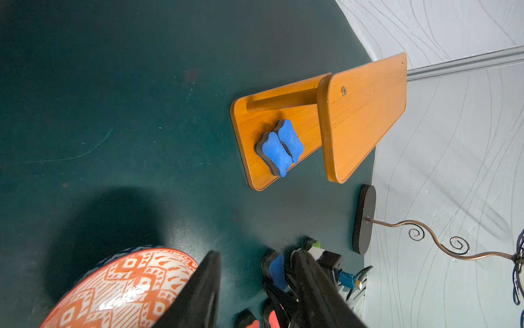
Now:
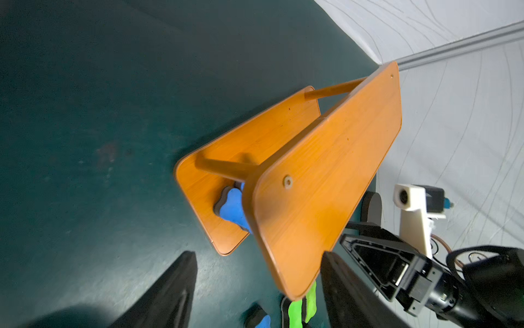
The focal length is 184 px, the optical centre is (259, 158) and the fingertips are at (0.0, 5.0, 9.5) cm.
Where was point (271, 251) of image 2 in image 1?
[332, 130]
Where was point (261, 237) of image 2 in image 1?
[328, 116]
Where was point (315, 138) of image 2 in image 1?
[358, 73]
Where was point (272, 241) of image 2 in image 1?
[333, 124]
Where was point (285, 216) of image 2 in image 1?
[340, 114]
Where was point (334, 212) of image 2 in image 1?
[362, 137]
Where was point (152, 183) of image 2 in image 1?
[215, 112]
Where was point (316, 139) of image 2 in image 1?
[358, 74]
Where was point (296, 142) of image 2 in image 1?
[348, 70]
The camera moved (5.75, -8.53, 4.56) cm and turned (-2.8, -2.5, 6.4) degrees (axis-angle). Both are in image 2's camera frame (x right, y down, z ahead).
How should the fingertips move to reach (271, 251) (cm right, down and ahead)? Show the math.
Same point in image 1: (332, 130)
Lens distortion: small
With the camera's turn undone = (332, 130) rotated by (2.8, 2.5, -6.4) degrees = (338, 111)
Disparity in y = 111 - 251 = -140 px
Pixels from centre = 111 - 158 = -47 px
Depth = (focal length * move down - pixels from centre * move ahead) / disparity = (184 * (-8.53) - (-47) * 4.56) / (-140) = (-1569.52 - (-214.32)) / (-140) = -1355.2 / (-140) = 9.7 cm
Right of the camera ~ 0.7 cm
Down from the camera ~ 4.6 cm
From the fingertips = (right, down, depth) - fingertips = (0.7, 4.6, 9.7) - (0.0, 5.0, 9.5) = (0.7, -0.4, 0.2) cm
Would the fingertips close on that exact spot? yes
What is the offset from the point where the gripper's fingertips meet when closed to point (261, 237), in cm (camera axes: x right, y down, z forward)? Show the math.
Same point in image 1: (328, 116)
Lens distortion: small
With the camera's turn undone = (328, 116) rotated by (2.8, 2.5, -6.4) degrees = (332, 97)
Disparity in y = 97 - 237 = -140 px
Pixels from centre = 97 - 158 = -61 px
Depth = (focal length * move down - pixels from centre * move ahead) / disparity = (184 * (-8.53) - (-61) * 4.56) / (-140) = (-1569.52 - (-278.16)) / (-140) = -1291.36 / (-140) = 9.2 cm
Right of the camera ~ 0.1 cm
Down from the camera ~ 3.7 cm
From the fingertips = (right, down, depth) - fingertips = (0.1, 3.7, 9.2) - (0.0, 5.0, 9.5) = (0.1, -1.3, -0.3) cm
Would the fingertips close on that exact spot? maybe
